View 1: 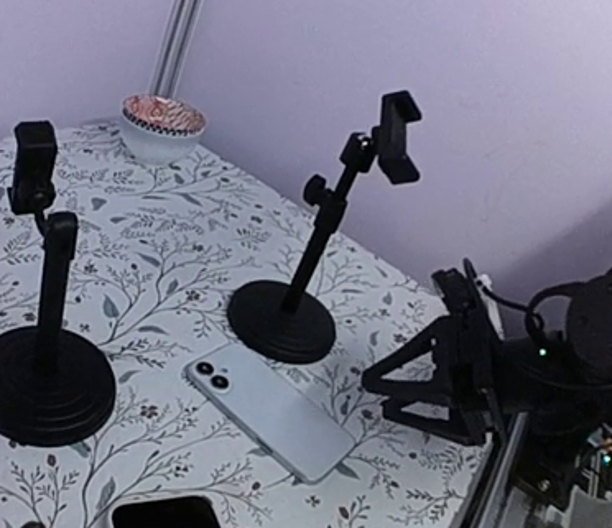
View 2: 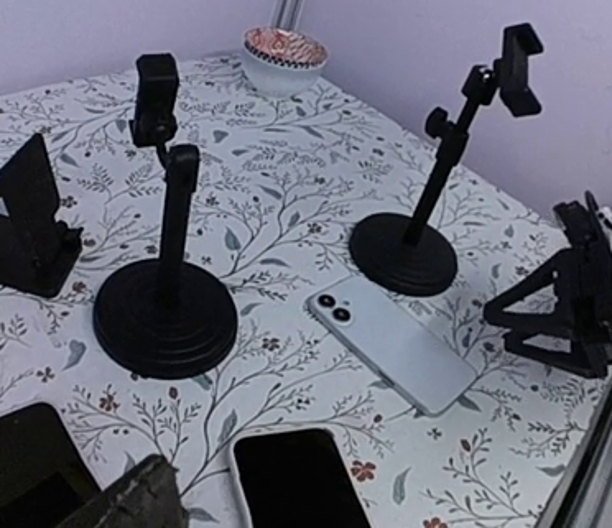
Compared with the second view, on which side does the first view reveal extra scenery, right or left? right
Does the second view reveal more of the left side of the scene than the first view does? yes
